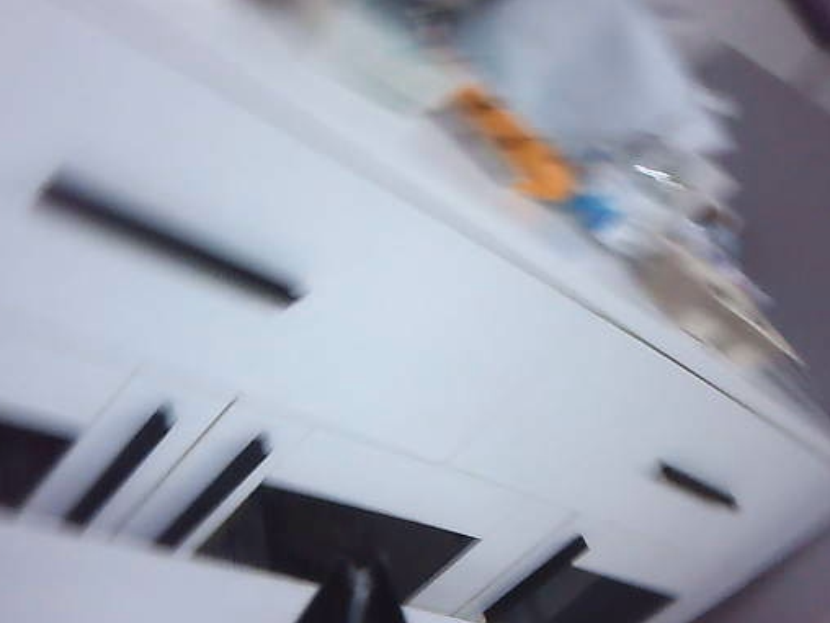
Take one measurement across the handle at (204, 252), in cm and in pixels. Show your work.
Real span: about 14.4 cm
Endpoints: (45, 185), (297, 292)
Span in the image = sqrt((297 - 45)^2 + (292 - 185)^2) = 274 px
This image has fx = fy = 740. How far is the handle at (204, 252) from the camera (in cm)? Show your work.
Distance from the camera = focal length * real span / span in the image = 740 * 14.4 / 274 = 38.9 cm
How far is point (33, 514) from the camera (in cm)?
48.3
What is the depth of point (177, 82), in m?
0.34
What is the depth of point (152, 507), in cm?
52.5
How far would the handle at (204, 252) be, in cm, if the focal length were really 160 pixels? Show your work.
Distance from the camera = focal length * real span / span in the image = 160 * 14.4 / 274 = 8.4 cm
